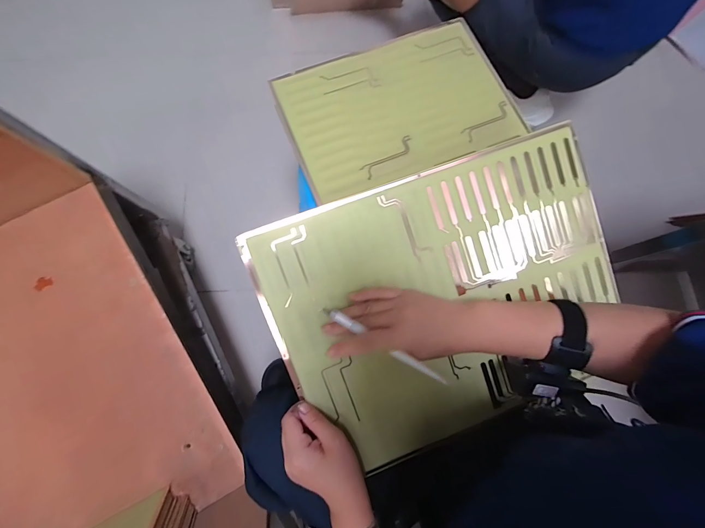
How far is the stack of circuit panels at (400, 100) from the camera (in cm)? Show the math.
Edge pixels: (292, 142), (497, 74)
True size ≈ 32.0 cm
Apparent size = √((497 − 292)² + (142 − 74)²) = 216 px
Focal length ≈ 310 px
Depth = focal length × true size ÷ apparent size = 310 × 32.0 ÷ 216 = 45.9 cm
